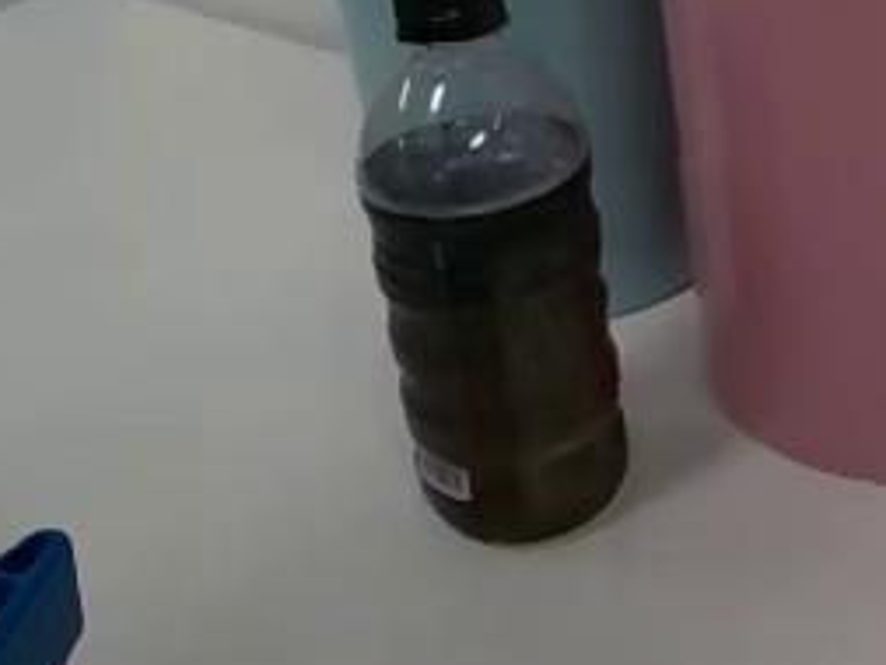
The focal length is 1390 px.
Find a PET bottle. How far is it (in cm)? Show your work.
Location: (492, 264)
Edges: (373, 265), (600, 221)
Apparent span = √((600 − 373)² + (265 − 221)²) = 231 px
Physical span ≈ 6.8 cm
Distance from the camera = focal length × physical span ÷ apparent span = 1390 × 6.8 ÷ 231 = 40.9 cm
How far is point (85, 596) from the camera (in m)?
0.432
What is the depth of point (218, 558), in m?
0.442
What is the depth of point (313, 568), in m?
0.431
